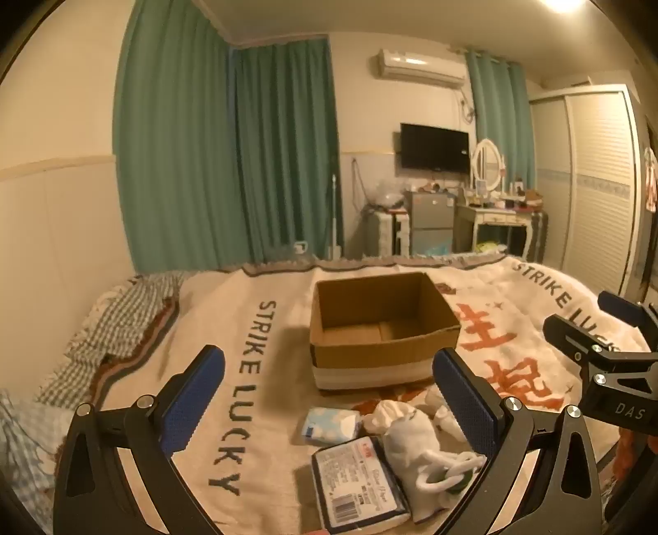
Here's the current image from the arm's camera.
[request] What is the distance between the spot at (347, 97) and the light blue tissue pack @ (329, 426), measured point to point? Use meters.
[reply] around 2.43m
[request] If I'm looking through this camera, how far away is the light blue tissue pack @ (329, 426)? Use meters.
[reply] around 0.30m
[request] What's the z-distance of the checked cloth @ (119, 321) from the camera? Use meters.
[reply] around 0.50m
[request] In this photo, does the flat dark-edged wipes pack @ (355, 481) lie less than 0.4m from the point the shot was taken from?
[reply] yes
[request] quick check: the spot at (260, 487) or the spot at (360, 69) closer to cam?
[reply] the spot at (260, 487)
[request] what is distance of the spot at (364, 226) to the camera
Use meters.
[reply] around 2.27m
